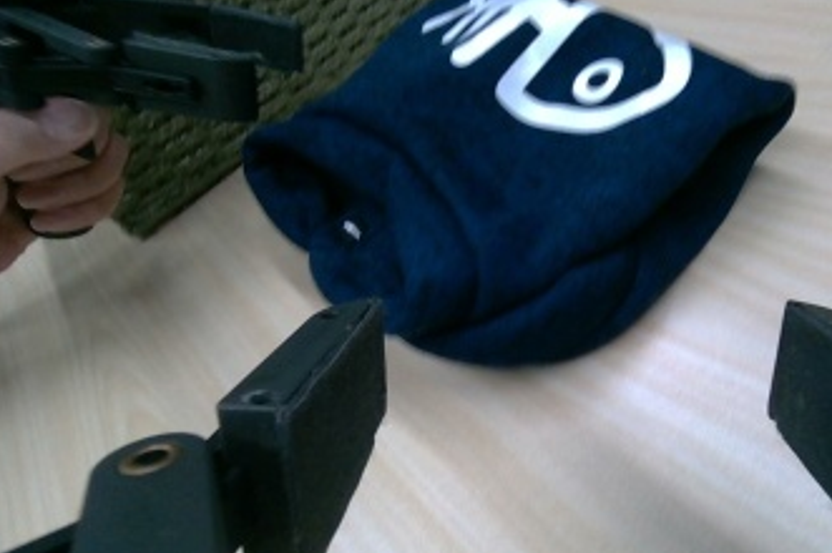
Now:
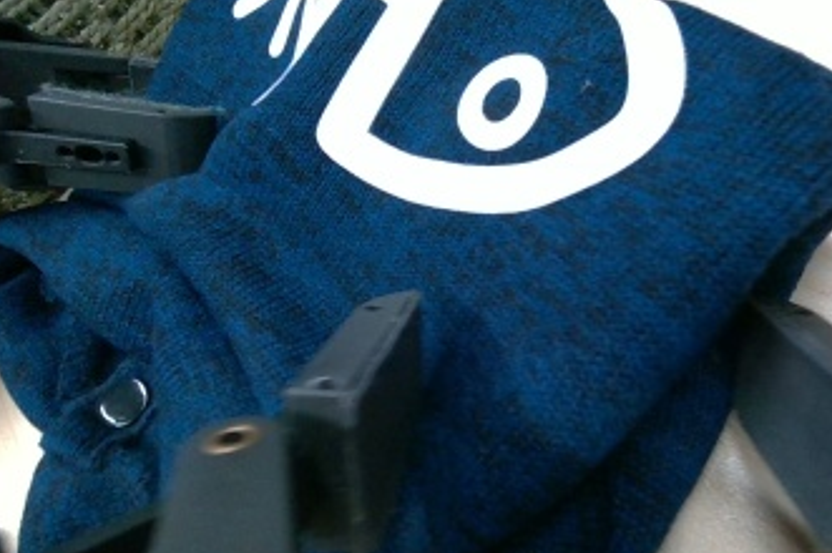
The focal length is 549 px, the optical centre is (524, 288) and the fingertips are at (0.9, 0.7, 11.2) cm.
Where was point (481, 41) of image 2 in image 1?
[590, 51]
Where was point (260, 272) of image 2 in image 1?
[452, 154]
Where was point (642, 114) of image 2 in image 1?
[671, 83]
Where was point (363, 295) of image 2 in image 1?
[508, 173]
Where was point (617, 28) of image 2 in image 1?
[660, 49]
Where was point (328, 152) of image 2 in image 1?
[499, 98]
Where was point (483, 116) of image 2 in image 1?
[588, 85]
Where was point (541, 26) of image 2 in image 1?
[622, 46]
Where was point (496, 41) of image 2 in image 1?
[598, 51]
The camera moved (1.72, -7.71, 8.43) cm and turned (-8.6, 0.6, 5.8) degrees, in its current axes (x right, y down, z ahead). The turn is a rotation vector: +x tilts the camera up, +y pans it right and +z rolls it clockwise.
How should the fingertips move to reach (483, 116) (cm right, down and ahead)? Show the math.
Same point in image 1: (588, 85)
Lens distortion: small
With the camera's turn undone = (588, 85) rotated by (8.6, -0.6, -5.8) degrees = (560, -20)
Shift in y = -20 - 116 = -136 px
Pixels from centre = -20 - 288 = -308 px
Depth = (focal length * move down - pixels from centre * move ahead) / shift = (549 * (-7.71) - (-308) * 8.43) / (-136) = (-4232.79 - (-2596.44)) / (-136) = -1636.35 / (-136) = 12.0 cm
Right of the camera = (x - centre x) * depth / focal length = (483 - 524) * 12.0 / 549 = -0.9 cm
Down from the camera = (y - centre y) * depth / focal length = (116 - 288) * 12.0 / 549 = -3.8 cm
From the fingertips = (right, down, depth) - fingertips = (-0.9, -3.8, 12.0) - (0.9, 0.7, 11.2) = (-1.8, -4.5, 0.8) cm
Is that point where the fingertips would close? no
